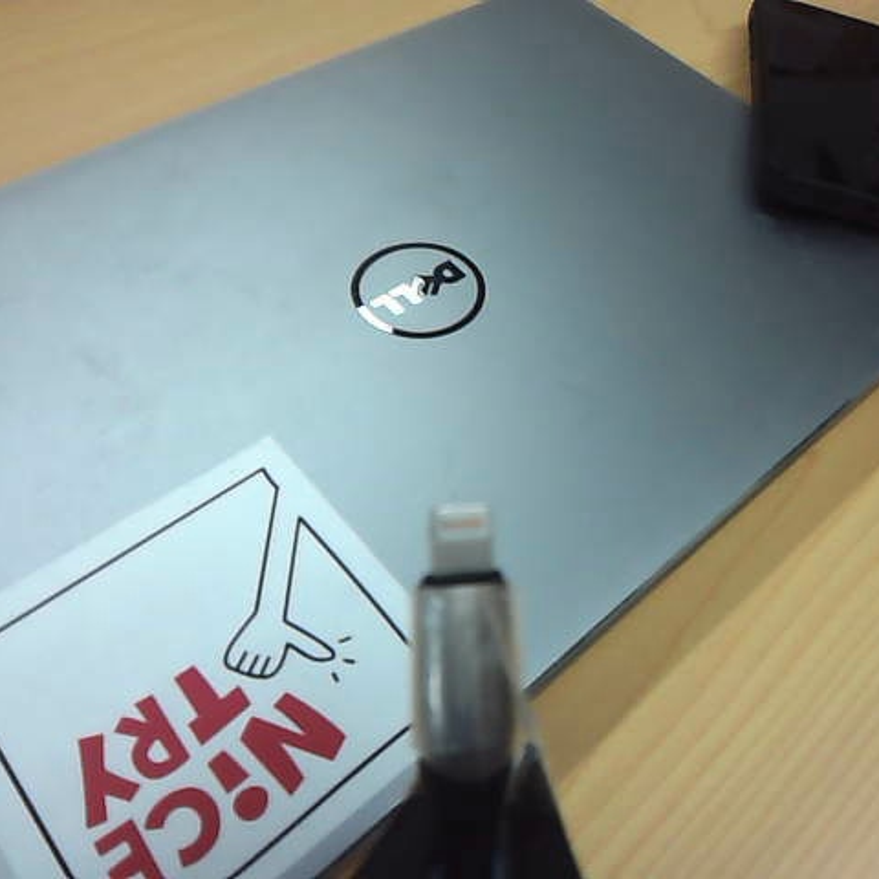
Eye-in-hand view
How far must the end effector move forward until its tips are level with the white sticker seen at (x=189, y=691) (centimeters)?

6.7 centimeters

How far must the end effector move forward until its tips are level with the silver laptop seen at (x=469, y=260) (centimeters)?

19.4 centimeters

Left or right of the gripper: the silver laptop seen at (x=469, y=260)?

Left

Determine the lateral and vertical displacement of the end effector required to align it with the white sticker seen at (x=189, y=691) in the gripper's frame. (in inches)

Left: 2.9 inches, down: 2.2 inches

